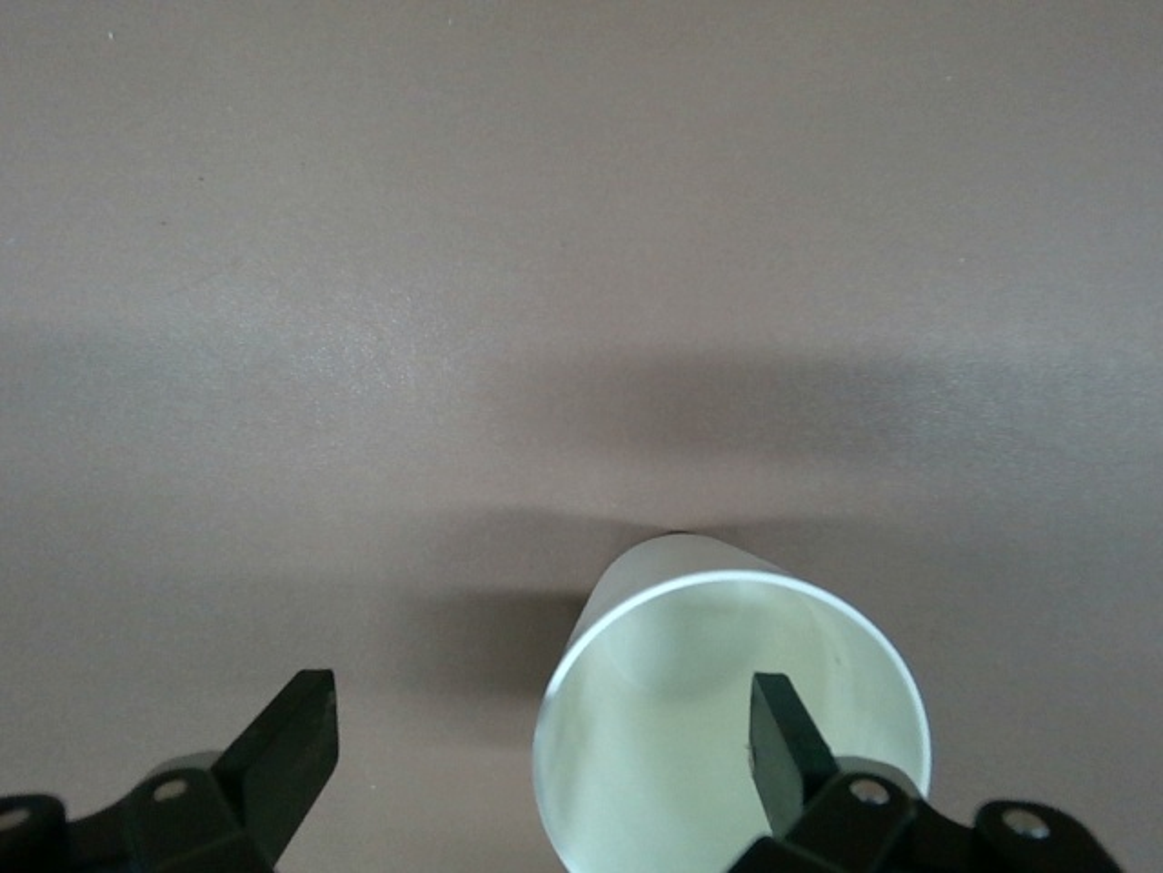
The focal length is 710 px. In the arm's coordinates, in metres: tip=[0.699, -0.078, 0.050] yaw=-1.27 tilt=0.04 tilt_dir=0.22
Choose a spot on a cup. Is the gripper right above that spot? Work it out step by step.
Cup: pixel (644, 786)
Going straight down, the gripper lands at: (542, 710)
Error right in the image ≈ 0.025 m
Error up in the image ≈ -0.028 m
Image right, in the arm's axes = (cos(yaw), sin(yaw)) = (cos(-1.27), sin(-1.27)) = (0.296, -0.955)
Image up, in the arm's axes = (-sin(yaw), cos(yaw)) = (0.955, 0.296)
Move = error right × image right + error up × image up = 0.025 × (0.296, -0.955) + (-0.028) × (0.955, 0.296) = (-0.019, -0.032) m
New position = tip + move = (0.699, -0.078) + (-0.019, -0.032) = (0.680, -0.110) m
Distance to move = √((-0.019)² + (-0.032)²) = 0.037 m
Lined up (within 0.02 m)? 0.037 ≥ 0.02, so no
